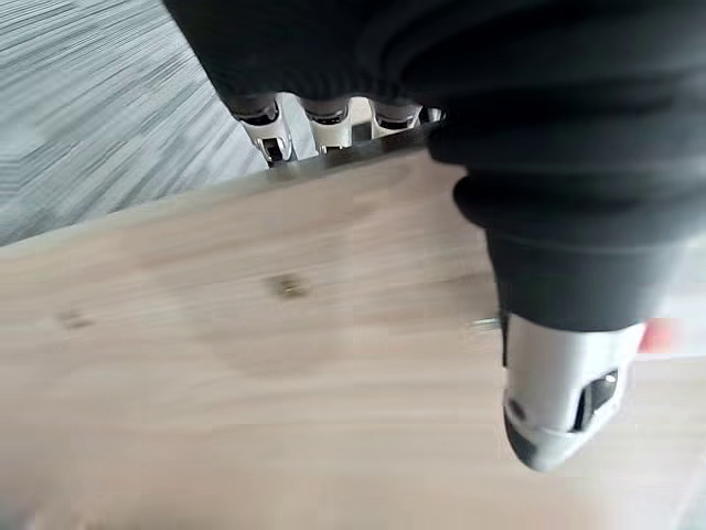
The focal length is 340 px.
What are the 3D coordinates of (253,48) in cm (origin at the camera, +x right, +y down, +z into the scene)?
(-2.1, -4.5, 6.7)

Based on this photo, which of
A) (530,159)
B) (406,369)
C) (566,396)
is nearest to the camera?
(530,159)

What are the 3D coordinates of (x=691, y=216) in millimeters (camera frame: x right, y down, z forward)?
(45, -9, 47)

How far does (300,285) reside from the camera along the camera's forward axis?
0.397 feet

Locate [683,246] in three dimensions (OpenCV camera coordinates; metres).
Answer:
(0.048, -0.005, 0.052)

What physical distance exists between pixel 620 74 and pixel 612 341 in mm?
42

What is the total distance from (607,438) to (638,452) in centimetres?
1.5

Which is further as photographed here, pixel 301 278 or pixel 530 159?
pixel 301 278

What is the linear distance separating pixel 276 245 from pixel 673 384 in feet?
0.50

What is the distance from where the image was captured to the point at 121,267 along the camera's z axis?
0.13m

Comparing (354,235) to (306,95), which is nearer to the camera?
(306,95)

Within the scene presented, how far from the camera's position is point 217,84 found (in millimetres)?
85

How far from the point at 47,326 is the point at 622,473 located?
0.951ft

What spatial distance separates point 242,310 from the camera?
132 millimetres

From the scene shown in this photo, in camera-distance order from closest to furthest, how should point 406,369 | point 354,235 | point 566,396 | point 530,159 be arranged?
point 530,159 → point 566,396 → point 354,235 → point 406,369

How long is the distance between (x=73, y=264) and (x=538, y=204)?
0.516ft

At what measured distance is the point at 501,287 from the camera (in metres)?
0.07

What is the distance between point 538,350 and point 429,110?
84 mm

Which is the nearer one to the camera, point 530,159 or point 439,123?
point 530,159

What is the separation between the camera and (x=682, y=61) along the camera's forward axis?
0.04 meters

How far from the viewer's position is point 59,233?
13.5cm

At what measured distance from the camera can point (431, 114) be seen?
4.52 inches

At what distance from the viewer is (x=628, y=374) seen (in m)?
0.11
